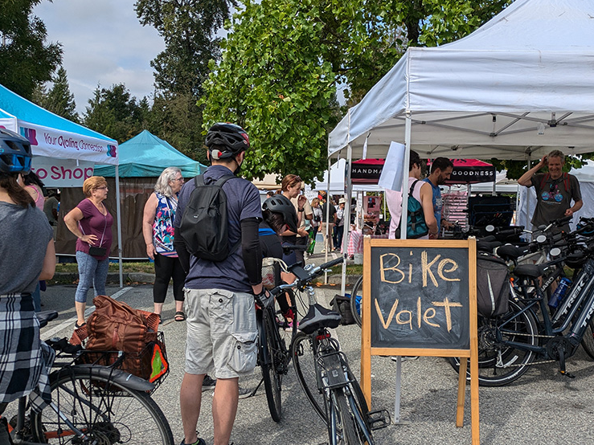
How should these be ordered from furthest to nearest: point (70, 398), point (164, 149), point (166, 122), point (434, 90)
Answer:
point (166, 122) > point (164, 149) > point (434, 90) > point (70, 398)

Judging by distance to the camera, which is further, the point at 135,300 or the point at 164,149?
the point at 164,149

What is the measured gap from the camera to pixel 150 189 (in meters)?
14.0

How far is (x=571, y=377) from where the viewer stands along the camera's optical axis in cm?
483

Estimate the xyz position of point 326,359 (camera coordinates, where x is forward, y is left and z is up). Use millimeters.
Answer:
(2770, -143, -659)

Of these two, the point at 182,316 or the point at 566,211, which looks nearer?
the point at 182,316

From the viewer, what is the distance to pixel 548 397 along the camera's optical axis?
4.41 meters

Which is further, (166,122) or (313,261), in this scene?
(166,122)

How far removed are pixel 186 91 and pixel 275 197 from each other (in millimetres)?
39440

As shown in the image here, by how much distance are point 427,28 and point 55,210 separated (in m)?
8.68

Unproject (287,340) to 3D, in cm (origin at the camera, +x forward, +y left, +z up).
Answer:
(607, 10, -124)

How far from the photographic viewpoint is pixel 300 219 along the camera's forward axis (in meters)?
10.1

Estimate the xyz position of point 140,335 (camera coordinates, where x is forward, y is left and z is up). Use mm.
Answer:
(2828, 767, -553)

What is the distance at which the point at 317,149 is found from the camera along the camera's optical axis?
1148 cm

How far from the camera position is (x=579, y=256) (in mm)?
4785

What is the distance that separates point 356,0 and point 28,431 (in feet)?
32.9

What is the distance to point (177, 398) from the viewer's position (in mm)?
4444

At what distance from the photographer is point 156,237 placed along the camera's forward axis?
5929 millimetres

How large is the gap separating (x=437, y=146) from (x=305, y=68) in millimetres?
2957

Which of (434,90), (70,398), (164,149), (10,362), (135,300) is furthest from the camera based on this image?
(164,149)

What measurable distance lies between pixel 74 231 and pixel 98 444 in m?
3.81

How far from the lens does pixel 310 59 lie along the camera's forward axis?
11.3m

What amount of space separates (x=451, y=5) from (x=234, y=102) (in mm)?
4561
